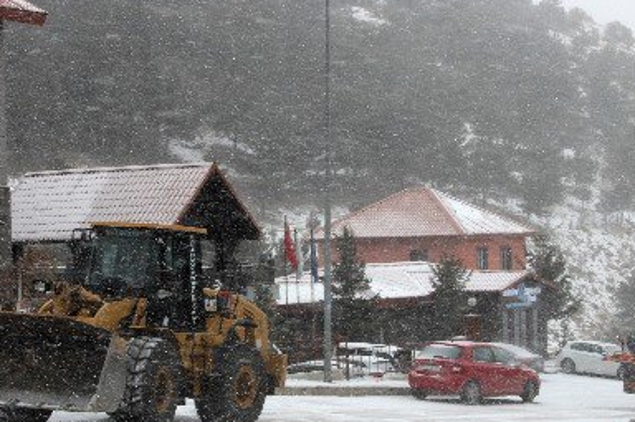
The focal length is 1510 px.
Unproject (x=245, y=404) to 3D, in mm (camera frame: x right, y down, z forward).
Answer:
(-1039, 2795, 21748)

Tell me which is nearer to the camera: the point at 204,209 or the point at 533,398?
the point at 533,398

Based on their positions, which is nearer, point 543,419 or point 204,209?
point 543,419

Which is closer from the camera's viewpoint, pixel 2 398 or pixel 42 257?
pixel 2 398

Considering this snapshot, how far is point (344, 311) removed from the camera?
55142mm

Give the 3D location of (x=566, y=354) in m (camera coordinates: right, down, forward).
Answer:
(9.40, 5.44, 57.21)

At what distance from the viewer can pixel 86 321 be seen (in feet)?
62.0

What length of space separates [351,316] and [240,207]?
25.5ft

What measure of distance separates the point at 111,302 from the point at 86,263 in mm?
801

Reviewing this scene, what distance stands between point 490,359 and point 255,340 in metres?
14.3

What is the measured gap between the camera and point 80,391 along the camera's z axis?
18404 millimetres

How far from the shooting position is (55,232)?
48.8m

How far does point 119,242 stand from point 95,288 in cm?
74

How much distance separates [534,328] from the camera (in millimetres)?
72081

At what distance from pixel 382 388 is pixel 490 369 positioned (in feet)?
9.39

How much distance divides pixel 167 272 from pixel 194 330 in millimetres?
951

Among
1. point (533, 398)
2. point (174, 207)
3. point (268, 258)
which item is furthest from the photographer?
point (174, 207)

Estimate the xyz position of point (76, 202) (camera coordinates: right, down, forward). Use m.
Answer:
(-8.10, -0.28, 50.72)

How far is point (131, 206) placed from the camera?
48.3 m

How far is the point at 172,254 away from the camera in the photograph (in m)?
20.7

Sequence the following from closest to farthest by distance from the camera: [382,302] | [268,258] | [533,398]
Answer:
[268,258] < [533,398] < [382,302]

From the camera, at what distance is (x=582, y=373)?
5661 centimetres

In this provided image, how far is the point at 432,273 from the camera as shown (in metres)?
65.8
